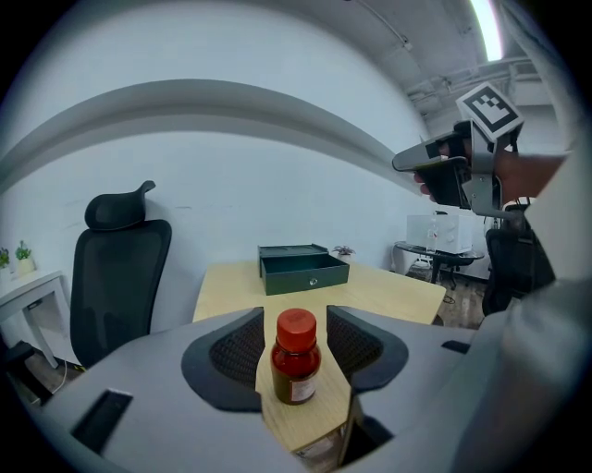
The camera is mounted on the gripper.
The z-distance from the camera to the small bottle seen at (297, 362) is 9.1 cm.
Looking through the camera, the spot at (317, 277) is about 34.7 cm away.
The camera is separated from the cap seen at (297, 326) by 9.5 cm.
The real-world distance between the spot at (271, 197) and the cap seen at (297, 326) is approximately 61.4 cm.
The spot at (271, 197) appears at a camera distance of 63.9 cm.
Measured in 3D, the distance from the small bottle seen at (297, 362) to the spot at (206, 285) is 36.8 cm.
